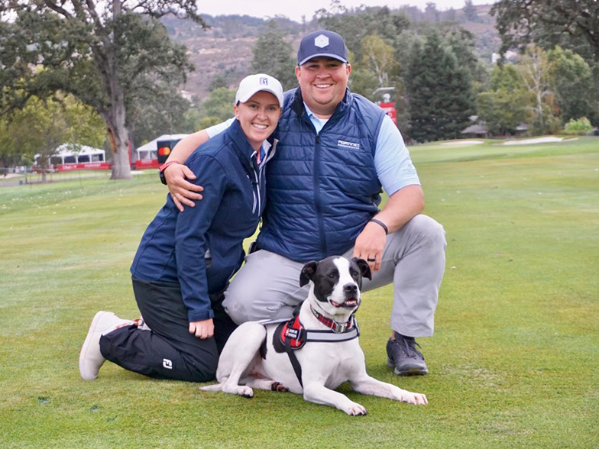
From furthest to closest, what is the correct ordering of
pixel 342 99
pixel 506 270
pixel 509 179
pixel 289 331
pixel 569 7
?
pixel 569 7
pixel 509 179
pixel 506 270
pixel 342 99
pixel 289 331

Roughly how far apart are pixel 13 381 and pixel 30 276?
16.6ft

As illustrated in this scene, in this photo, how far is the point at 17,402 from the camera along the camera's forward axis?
4239 mm

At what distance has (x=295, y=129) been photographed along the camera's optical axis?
5.05 m

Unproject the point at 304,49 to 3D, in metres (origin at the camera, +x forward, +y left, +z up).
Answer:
(5.05, -0.03, 1.08)

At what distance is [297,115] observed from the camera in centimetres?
509

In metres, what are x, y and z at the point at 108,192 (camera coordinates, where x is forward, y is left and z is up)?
(31.05, 7.25, 1.21)

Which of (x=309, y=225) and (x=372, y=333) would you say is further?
(x=372, y=333)

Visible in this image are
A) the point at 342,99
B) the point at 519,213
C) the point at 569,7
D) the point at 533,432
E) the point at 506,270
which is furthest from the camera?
the point at 569,7

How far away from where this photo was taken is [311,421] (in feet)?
12.5

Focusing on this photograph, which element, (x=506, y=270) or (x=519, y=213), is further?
(x=519, y=213)

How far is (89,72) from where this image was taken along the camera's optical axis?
151 ft

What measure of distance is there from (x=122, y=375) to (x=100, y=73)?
4316 cm

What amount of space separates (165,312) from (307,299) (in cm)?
99

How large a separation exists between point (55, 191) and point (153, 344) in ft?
103

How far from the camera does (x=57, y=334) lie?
613 cm

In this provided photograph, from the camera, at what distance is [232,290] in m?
4.97

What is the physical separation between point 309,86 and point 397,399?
79.5 inches

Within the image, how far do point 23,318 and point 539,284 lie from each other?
4534 millimetres

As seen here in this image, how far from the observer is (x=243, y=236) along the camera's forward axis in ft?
16.2

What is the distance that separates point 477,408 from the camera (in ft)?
12.8

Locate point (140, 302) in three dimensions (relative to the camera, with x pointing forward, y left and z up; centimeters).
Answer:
(491, 95, -47)

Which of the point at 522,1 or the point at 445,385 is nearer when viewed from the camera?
the point at 445,385
